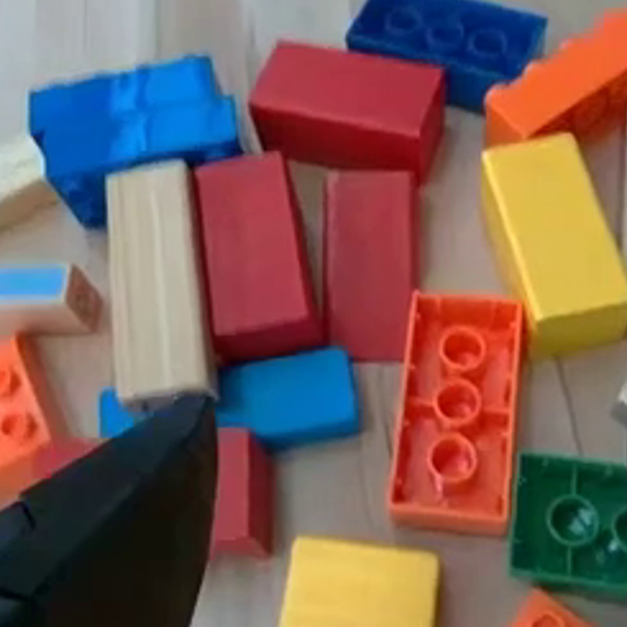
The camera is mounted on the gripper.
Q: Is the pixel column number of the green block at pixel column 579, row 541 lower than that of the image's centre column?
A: No
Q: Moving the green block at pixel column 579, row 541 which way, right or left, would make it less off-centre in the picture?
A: Left
